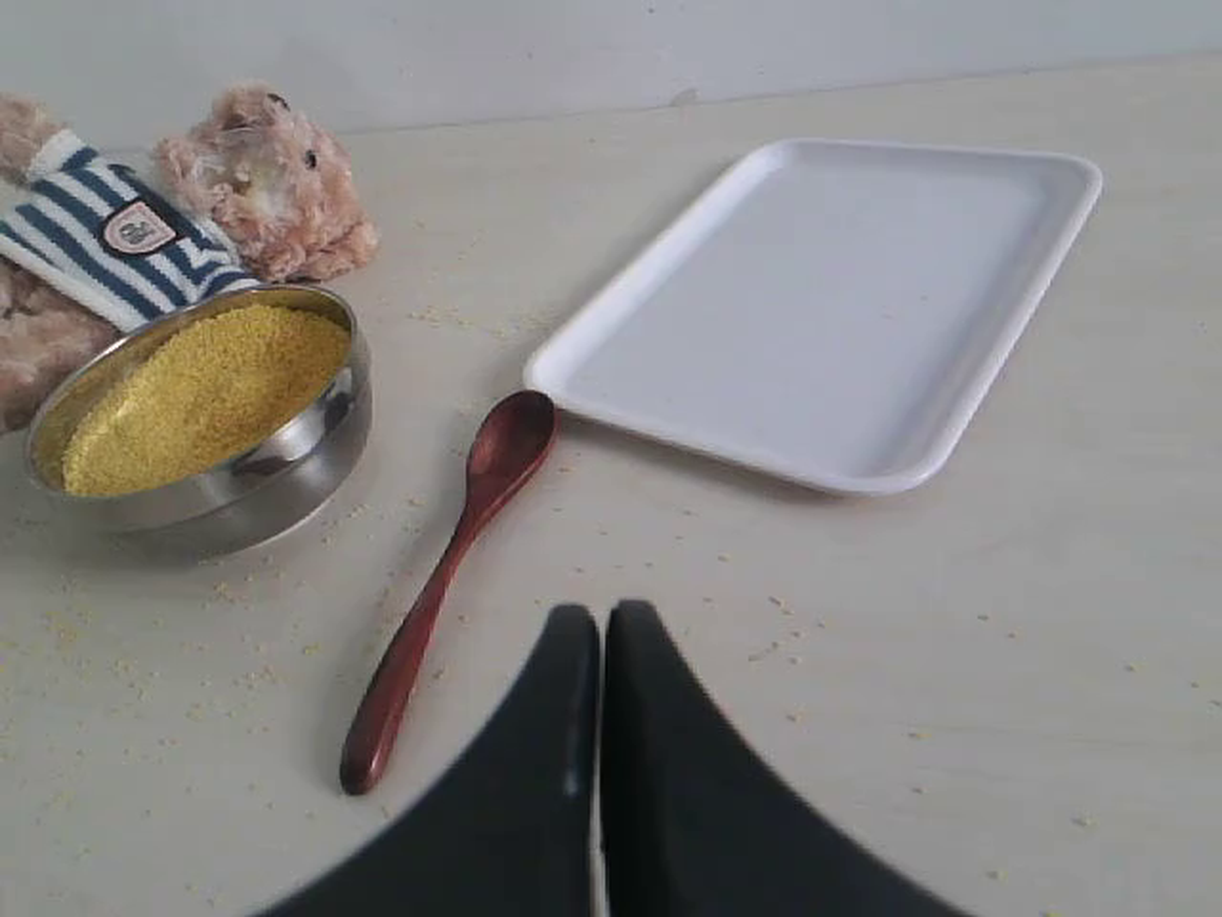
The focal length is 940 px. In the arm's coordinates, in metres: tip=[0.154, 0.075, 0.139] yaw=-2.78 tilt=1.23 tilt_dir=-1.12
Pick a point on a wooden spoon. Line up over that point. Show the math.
Wooden spoon: pixel (388, 698)
Where the gripper would land: below the picture
Offset right in the picture ≈ -0.110 m
Offset up in the picture ≈ 0.109 m
Picture right, in the arm's axes = (cos(yaw), sin(yaw)) = (cos(-2.78), sin(-2.78)) = (-0.935, -0.354)
Picture up, in the arm's axes = (-sin(yaw), cos(yaw)) = (0.354, -0.935)
Move = offset right * picture right + offset up * picture up = -0.110 * (-0.935, -0.354) + 0.109 * (0.354, -0.935) = (0.141, -0.063) m
New position = tip + move = (0.154, 0.075) + (0.141, -0.063) = (0.295, 0.012) m
Length of the move = sqrt(0.141^2 + (-0.063)^2) = 0.154 m
Lined up before the move (within 0.02 m)? 0.154 >= 0.02, so no
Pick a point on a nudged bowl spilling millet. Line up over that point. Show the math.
Nudged bowl spilling millet: pixel (203, 392)
Where the gripper would land: below the picture
Offset right in the picture ≈ -0.212 m
Offset up in the picture ≈ 0.261 m
Picture right, in the arm's axes = (cos(yaw), sin(yaw)) = (cos(-2.78), sin(-2.78)) = (-0.935, -0.354)
Picture up, in the arm's axes = (-sin(yaw), cos(yaw)) = (0.354, -0.935)
Move = offset right * picture right + offset up * picture up = -0.212 * (-0.935, -0.354) + 0.261 * (0.354, -0.935) = (0.291, -0.169) m
New position = tip + move = (0.154, 0.075) + (0.291, -0.169) = (0.445, -0.094) m
Length of the move = sqrt(0.291^2 + (-0.169)^2) = 0.337 m
Lined up before the move (within 0.02 m)? 0.337 >= 0.02, so no
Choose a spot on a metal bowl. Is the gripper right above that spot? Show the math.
Metal bowl: pixel (266, 469)
Where the gripper would land: below the picture
Offset right in the picture ≈ -0.155 m
Offset up in the picture ≈ 0.186 m
Picture right, in the arm's axes = (cos(yaw), sin(yaw)) = (cos(-2.78), sin(-2.78)) = (-0.935, -0.354)
Picture up, in the arm's axes = (-sin(yaw), cos(yaw)) = (0.354, -0.935)
Move = offset right * picture right + offset up * picture up = -0.155 * (-0.935, -0.354) + 0.186 * (0.354, -0.935) = (0.211, -0.119) m
New position = tip + move = (0.154, 0.075) + (0.211, -0.119) = (0.365, -0.044) m
Length of the move = sqrt(0.211^2 + (-0.119)^2) = 0.242 m
Lined up (within 0.02 m)? 0.242 >= 0.02, so no
